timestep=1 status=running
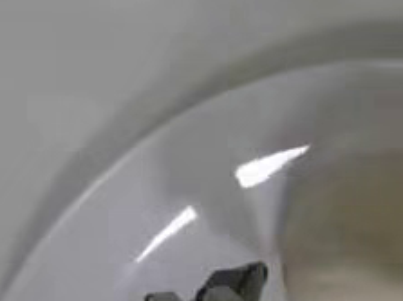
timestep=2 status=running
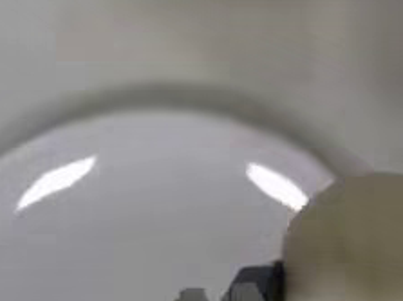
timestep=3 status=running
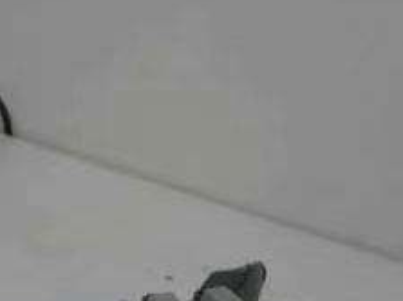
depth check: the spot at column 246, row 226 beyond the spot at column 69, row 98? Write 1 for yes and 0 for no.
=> 0
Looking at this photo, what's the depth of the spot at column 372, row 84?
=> 49.9 cm.
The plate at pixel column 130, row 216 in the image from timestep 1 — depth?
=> Close to 24.0 cm.
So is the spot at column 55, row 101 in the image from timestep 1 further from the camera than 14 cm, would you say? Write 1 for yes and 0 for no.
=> 1
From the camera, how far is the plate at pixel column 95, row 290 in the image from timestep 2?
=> The plate at pixel column 95, row 290 in the image from timestep 2 sits about 40.0 cm away.
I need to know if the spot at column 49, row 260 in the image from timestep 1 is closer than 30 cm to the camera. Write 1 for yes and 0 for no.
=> 1
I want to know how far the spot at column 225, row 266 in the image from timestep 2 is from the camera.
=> 39.9 cm from the camera.
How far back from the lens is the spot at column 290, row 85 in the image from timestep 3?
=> It's 53.2 cm away.
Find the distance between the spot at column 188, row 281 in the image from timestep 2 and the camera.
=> Maybe 39.9 cm.
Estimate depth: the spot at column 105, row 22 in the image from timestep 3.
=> 59.2 cm from the camera.
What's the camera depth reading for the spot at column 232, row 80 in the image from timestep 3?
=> Roughly 55.3 cm from the viewpoint.
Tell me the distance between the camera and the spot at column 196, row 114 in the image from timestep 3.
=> Somewhere near 57.4 cm.
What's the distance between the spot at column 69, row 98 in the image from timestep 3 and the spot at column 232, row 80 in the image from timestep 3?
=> I'd say 16.9 cm.
